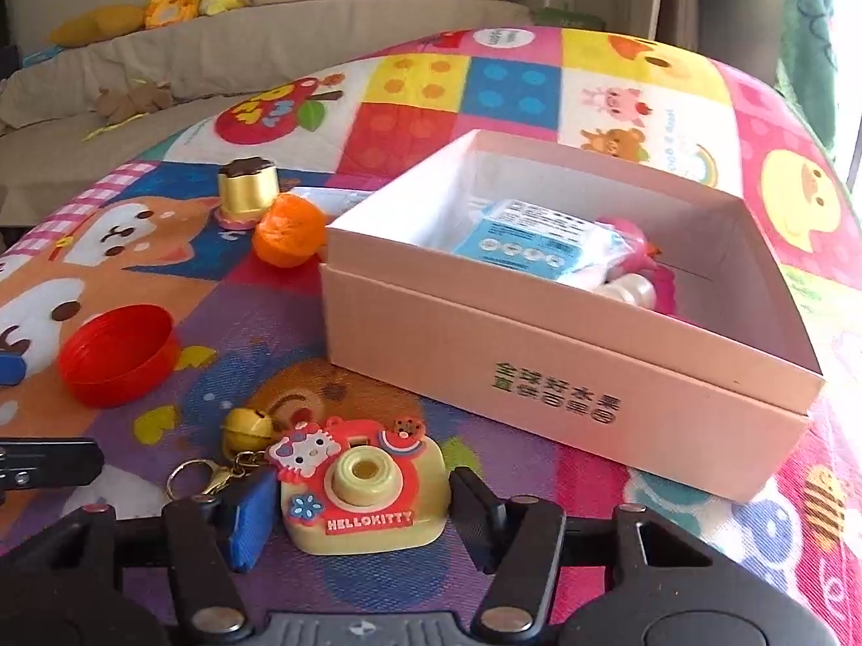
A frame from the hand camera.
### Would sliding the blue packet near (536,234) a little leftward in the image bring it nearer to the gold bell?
yes

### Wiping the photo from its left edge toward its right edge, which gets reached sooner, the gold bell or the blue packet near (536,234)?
the gold bell

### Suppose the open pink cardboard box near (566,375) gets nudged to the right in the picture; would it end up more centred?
no

